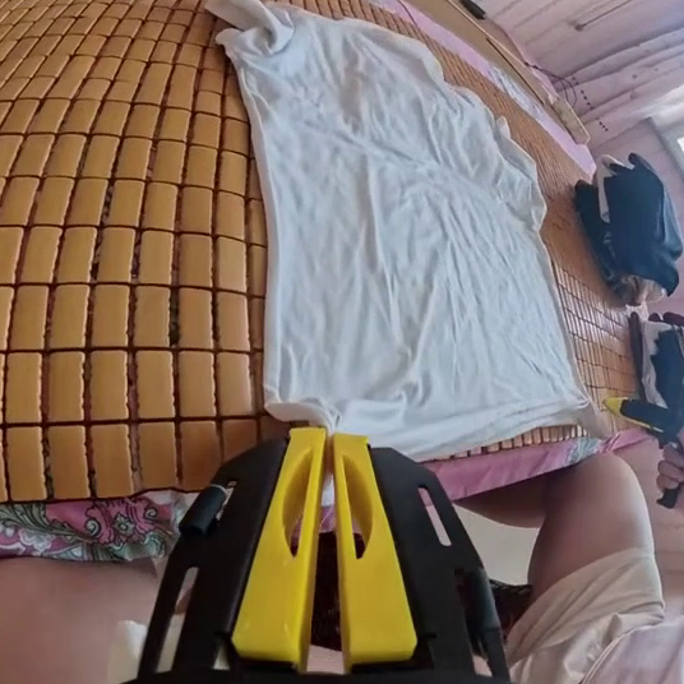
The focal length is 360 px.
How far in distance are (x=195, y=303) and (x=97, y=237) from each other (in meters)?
0.080

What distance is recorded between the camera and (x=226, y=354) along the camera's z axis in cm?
22.1

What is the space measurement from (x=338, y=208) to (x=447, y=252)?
13.9 centimetres

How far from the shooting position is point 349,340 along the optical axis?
272mm

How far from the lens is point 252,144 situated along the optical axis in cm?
28.4

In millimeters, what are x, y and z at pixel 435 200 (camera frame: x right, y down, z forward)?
(107, -167, 404)

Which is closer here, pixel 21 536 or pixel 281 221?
pixel 21 536

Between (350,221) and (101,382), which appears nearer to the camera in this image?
(101,382)

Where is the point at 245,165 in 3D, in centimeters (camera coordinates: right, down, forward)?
(-7.5, -14.5, 27.3)

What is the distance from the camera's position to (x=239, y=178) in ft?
0.873

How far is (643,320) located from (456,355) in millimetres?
822

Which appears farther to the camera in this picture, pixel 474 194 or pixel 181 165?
pixel 474 194

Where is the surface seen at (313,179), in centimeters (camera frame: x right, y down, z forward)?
(-2.4, -14.3, 30.4)

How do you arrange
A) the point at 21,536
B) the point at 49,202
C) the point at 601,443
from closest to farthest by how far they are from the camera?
the point at 21,536 → the point at 49,202 → the point at 601,443

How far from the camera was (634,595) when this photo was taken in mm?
280

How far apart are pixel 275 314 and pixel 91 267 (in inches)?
4.87

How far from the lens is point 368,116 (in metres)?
0.372

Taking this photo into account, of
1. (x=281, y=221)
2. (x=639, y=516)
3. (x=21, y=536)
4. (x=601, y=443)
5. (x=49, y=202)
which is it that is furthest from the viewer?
(x=601, y=443)

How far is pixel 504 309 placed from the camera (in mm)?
417

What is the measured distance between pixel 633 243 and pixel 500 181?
417 millimetres

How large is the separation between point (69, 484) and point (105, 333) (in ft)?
0.287

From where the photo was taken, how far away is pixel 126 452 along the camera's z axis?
0.172 m

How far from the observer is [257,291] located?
0.247m
